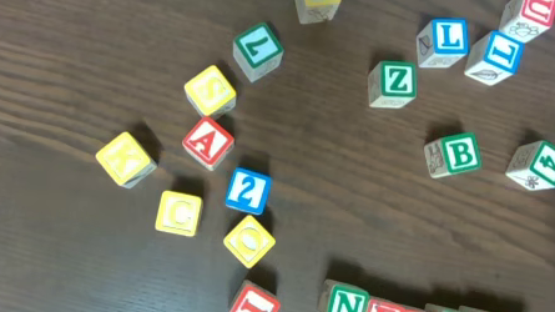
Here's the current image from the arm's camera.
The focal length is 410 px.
please estimate depth for the yellow-faced block located at x=250, y=242
Options: 53.2 cm | 30.7 cm | 160.3 cm | 92.4 cm
30.7 cm
the yellow-faced block located at x=250, y=242 how wide
Options: 4.3 cm | 3.0 cm
3.0 cm
Range to the yellowish block located at x=208, y=89?
Options: 19.2 cm | 11.8 cm | 31.2 cm
31.2 cm
